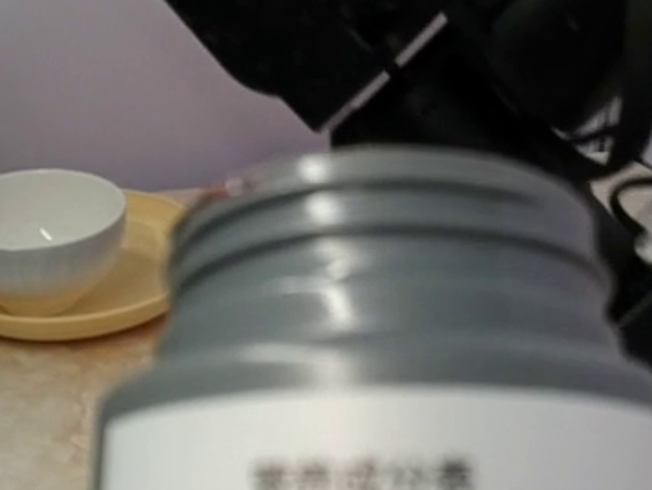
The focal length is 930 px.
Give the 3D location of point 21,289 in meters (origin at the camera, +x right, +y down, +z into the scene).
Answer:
(-0.176, 0.026, 0.527)

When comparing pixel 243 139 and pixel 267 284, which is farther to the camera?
pixel 243 139

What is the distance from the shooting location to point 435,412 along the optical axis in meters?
0.06

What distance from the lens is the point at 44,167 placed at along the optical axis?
2.568 ft

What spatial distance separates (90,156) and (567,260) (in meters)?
0.76

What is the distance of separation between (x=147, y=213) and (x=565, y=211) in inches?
24.44

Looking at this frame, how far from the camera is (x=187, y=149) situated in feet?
2.71

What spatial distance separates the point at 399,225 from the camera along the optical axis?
2.70 inches

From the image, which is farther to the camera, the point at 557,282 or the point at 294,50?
the point at 294,50

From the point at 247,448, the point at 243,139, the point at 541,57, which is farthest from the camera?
the point at 243,139

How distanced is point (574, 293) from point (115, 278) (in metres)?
0.56

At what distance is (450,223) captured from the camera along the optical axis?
0.07m

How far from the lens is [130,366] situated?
21.30 inches

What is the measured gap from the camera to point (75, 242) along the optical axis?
0.53 m

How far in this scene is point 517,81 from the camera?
11.80 inches

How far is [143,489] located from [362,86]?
0.26m

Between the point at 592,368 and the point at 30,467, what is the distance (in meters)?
0.44

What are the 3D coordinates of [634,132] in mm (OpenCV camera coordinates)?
(100, -37, 292)

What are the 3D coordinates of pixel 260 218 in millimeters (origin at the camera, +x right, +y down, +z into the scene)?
(-5, -2, 73)

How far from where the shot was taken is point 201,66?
0.80m

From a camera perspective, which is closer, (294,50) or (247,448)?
(247,448)

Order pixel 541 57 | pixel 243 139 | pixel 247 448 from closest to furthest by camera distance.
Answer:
pixel 247 448, pixel 541 57, pixel 243 139
